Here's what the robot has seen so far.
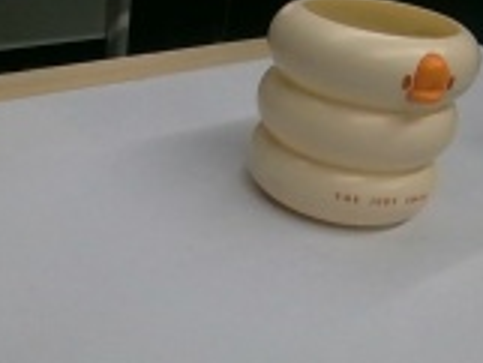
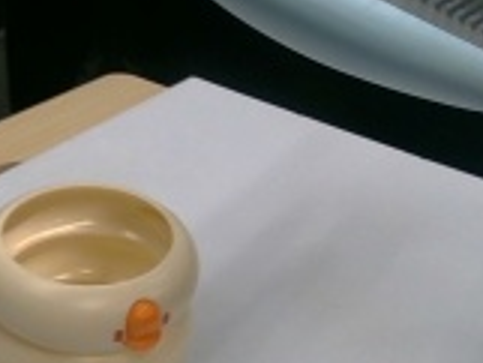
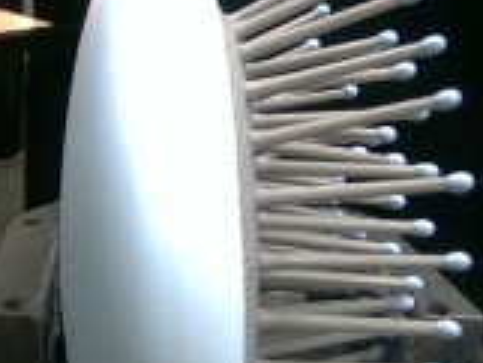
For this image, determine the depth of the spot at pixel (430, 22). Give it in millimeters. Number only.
1237
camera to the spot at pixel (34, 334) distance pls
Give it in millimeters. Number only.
75
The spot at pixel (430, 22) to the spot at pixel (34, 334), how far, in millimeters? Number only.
1250
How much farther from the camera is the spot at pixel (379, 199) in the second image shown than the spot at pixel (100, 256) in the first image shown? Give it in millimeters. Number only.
263
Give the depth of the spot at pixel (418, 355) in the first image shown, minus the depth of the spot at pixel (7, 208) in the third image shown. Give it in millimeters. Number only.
-1788
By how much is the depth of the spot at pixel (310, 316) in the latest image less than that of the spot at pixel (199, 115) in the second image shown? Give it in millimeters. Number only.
550
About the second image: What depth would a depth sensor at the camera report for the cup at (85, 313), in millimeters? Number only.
250
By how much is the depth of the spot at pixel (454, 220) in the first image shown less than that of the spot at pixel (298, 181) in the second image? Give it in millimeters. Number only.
177
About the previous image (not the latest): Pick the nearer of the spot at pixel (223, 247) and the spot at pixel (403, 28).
spot at pixel (403, 28)
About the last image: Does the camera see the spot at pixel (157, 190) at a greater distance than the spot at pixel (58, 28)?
Nope.
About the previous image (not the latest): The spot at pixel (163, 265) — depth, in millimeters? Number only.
272
